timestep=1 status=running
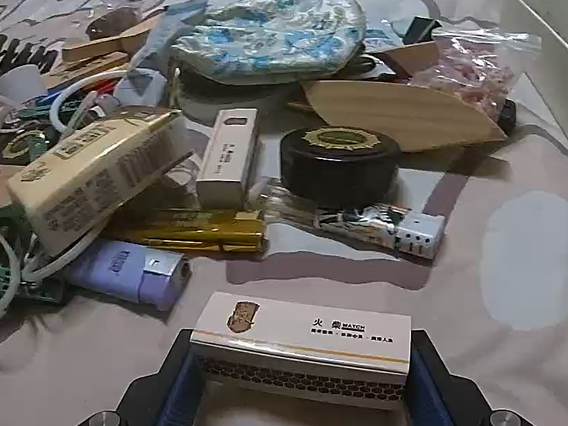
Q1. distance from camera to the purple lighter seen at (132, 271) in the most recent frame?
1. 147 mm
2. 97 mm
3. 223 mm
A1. 1

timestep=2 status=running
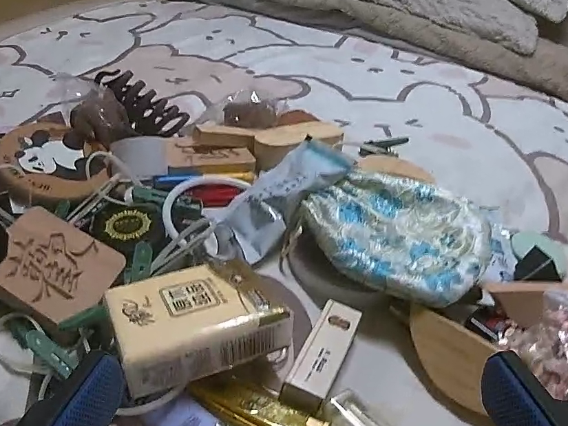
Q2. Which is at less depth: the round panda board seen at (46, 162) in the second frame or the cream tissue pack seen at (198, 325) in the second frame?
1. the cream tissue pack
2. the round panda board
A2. 1

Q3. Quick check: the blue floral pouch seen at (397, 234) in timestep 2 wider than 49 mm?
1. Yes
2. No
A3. 1

